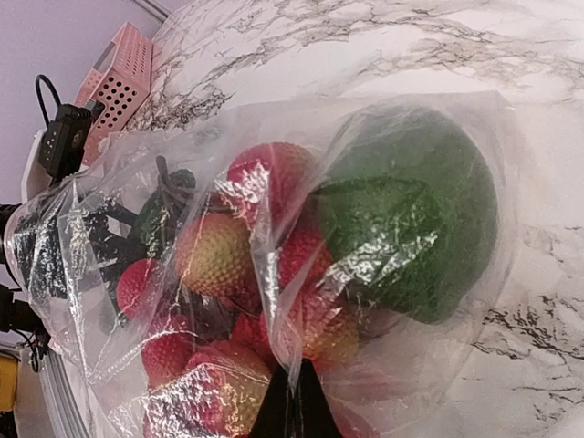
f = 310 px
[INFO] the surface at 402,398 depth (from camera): 11.4 centimetres
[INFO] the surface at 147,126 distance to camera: 40.0 centimetres
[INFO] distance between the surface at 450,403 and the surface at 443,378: 1.2 centimetres
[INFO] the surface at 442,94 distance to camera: 15.3 centimetres
